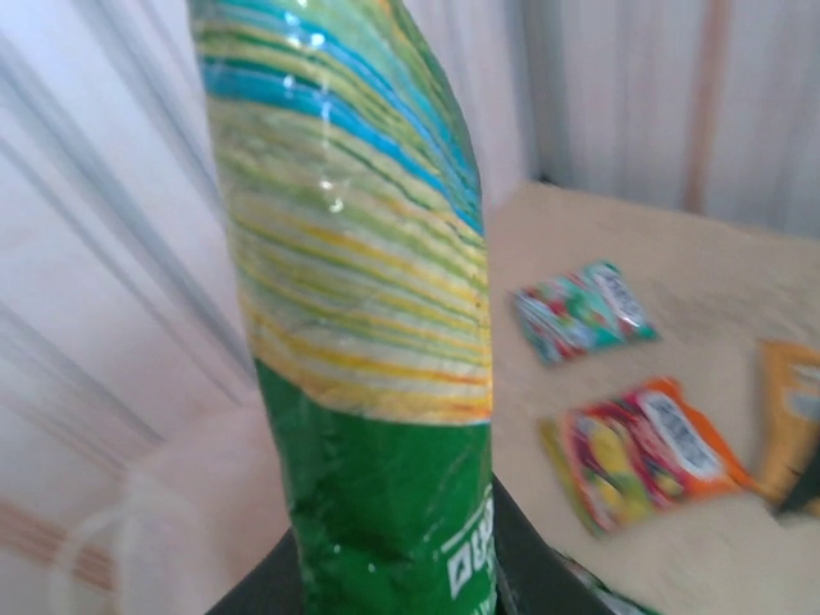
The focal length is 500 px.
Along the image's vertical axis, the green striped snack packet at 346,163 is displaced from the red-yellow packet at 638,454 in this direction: up.
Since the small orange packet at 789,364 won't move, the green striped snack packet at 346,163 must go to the right in the image to meet it.
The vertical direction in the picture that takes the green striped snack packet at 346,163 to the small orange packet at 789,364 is down.
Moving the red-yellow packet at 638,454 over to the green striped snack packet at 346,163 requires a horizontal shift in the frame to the left.
